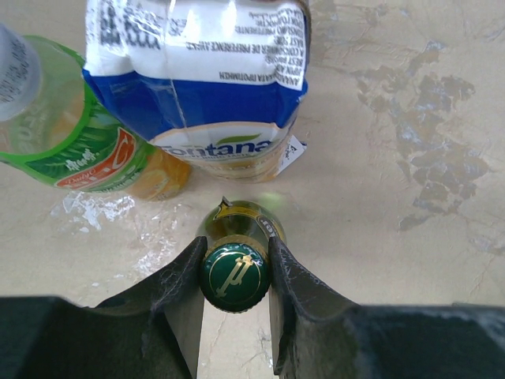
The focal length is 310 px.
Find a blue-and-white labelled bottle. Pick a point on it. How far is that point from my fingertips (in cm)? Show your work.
Where the fingertips would meet: at (239, 243), depth ≈ 14.8 cm
Blue-and-white labelled bottle: at (213, 79), depth ≈ 7.6 cm
Forward = object depth - fingertip depth = 7.6 - 14.8 = -7.2 cm
Right of the fingertips ≈ -0.3 cm
Down from the fingertips ≈ -5.3 cm
Straight-line distance = √(forward² + right² + down²) = √((-7.2)² + (-0.3)² + (-5.3)²) = 8.9 cm
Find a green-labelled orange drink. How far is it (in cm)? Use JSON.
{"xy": [71, 134], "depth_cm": 11.4}
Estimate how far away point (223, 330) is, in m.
0.080
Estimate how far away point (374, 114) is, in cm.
31.4
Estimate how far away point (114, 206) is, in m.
0.295
